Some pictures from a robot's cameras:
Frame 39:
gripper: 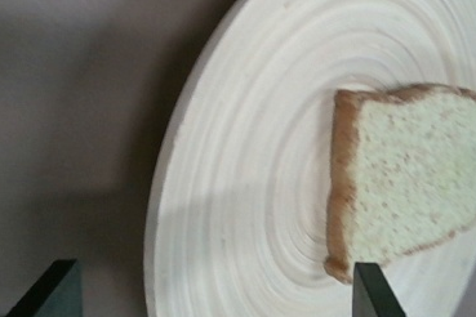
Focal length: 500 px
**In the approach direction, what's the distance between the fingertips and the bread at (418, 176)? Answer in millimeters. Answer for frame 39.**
156 millimeters.

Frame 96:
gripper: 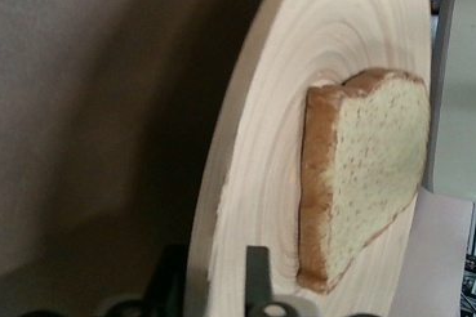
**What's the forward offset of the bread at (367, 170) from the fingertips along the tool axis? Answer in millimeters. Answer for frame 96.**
117 millimeters.

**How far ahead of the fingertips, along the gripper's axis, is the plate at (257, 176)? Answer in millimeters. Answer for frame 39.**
92 millimeters.

